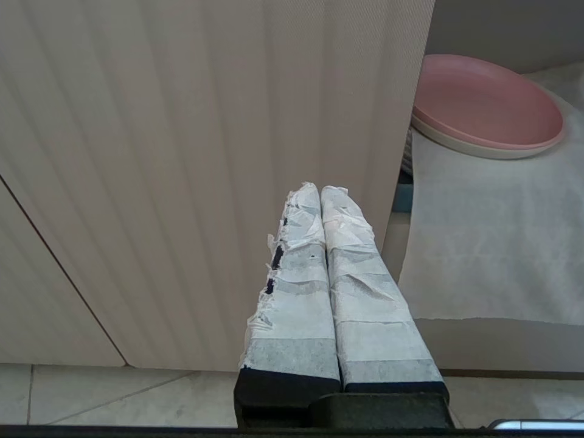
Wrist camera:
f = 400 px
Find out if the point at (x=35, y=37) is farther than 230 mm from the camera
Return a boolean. True
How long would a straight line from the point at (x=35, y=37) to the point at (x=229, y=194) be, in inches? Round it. I get 8 in.
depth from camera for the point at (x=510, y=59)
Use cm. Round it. About 64 cm from the camera.
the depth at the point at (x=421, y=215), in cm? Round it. Close to 45 cm.
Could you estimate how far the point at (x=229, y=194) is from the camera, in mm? Around 406 mm.
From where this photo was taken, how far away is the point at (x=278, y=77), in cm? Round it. Roughly 32 cm from the viewpoint.
